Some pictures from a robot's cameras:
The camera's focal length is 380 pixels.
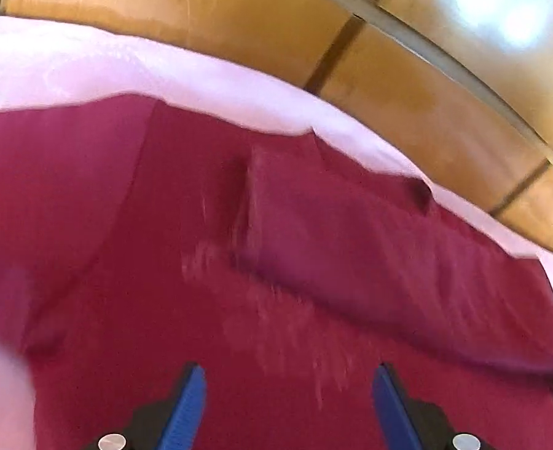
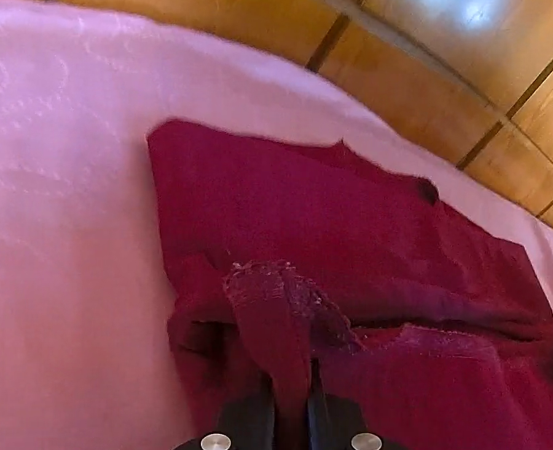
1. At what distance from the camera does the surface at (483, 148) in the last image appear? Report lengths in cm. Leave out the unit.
68.1
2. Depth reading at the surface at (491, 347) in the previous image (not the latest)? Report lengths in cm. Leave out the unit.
25.0
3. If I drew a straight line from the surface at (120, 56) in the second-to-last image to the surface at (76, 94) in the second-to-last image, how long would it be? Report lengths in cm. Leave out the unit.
8.2
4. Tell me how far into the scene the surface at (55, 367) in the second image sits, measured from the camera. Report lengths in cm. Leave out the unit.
13.8
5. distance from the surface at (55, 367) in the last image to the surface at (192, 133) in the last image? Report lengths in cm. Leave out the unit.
18.7
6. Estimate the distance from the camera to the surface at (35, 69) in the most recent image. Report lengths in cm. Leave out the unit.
25.7
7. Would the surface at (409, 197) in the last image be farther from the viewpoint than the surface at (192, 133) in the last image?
yep
